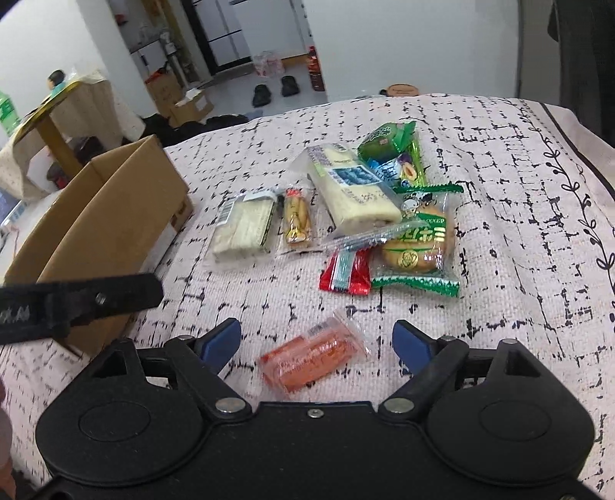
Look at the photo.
Input: how far away is the red packet located at (346, 271) from the green sweet located at (384, 140)
Output: The estimated distance from the red packet located at (346, 271) to the green sweet is 115 mm.
Input: Depth to the white layered cake packet located at (244, 227), please.
Output: The camera is separated from the white layered cake packet located at (244, 227) by 223 mm.
Input: the orange wrapped snack how wide
Output: For the orange wrapped snack, the width is 28 mm.
